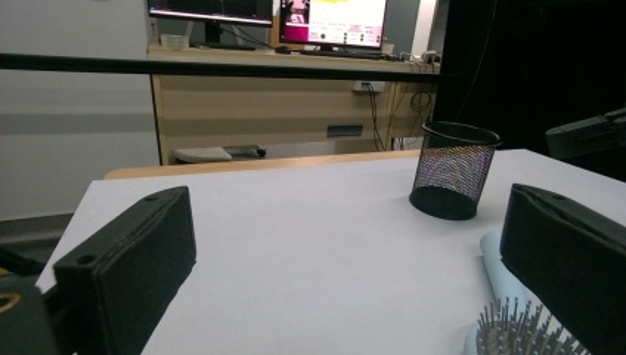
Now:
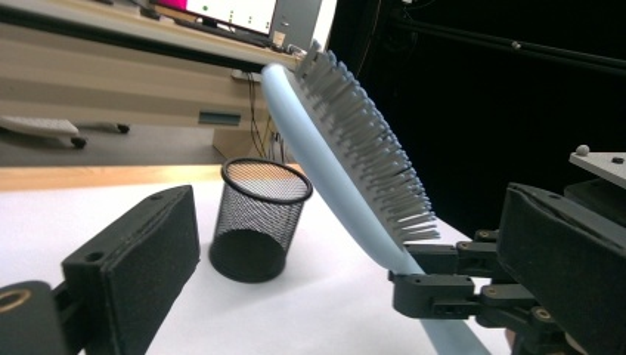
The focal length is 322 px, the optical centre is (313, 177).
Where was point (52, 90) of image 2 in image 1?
[221, 124]
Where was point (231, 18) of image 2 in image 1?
[345, 40]
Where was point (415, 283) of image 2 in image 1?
out of view
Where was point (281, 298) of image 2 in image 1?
[481, 230]
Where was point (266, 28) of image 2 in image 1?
[377, 42]
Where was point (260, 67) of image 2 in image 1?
[384, 75]
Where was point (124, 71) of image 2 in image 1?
[268, 100]
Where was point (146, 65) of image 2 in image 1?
[284, 92]
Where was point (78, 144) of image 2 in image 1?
hidden
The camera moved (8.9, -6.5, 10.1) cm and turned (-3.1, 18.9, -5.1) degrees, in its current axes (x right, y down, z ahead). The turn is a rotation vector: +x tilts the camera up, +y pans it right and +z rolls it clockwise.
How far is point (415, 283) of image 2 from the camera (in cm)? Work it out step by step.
Same point in image 1: out of view, so can't triangulate
Depth by eye ~ 16.4 cm
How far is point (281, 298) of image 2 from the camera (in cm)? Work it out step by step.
Same point in image 1: (481, 230)
Lens distortion: small
Without the rotation = (481, 230) rotated by (3.1, -18.9, 5.1) degrees = (357, 216)
Shift in y = 216 - 298 = -82 px
Pixels from centre = 216 - 177 = 39 px
Depth = (focal length * move down - pixels from centre * move ahead) / shift = (322 * (-6.5) - 39 * 10.1) / (-82) = (-2093 - 393.9) / (-82) = -2486.9 / (-82) = 30.3 cm
